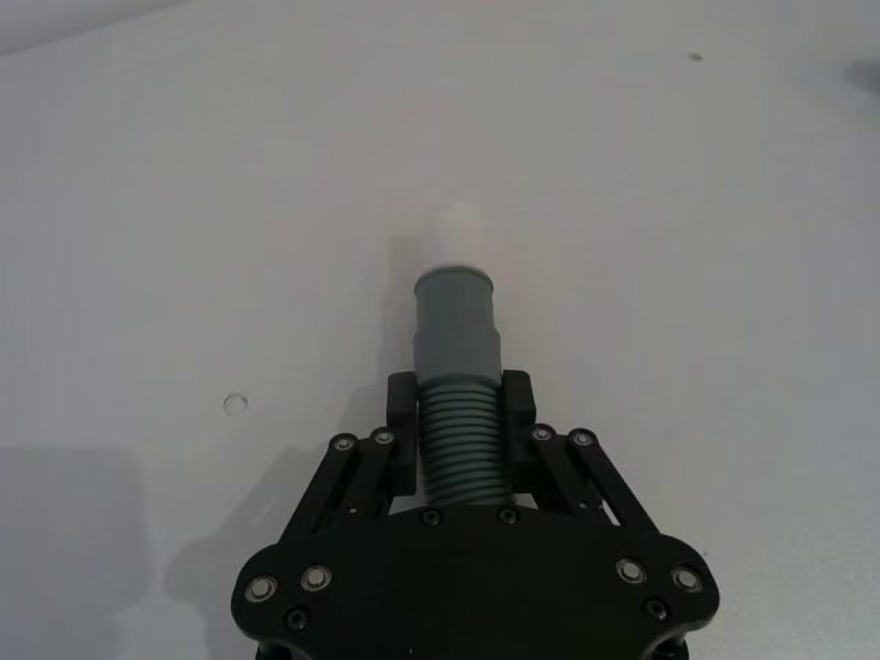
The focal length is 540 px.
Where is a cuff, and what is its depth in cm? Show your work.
Location: (454, 323)
Edge pixels: (417, 325), (494, 325)
Apparent span = 494 - 417 = 77 px
Real span ≈ 2.5 cm
Depth = focal length × real span / apparent span = 540 × 2.5 / 77 = 17.5 cm
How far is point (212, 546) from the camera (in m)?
0.17
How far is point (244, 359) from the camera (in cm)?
20.8
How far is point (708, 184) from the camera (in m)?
0.26
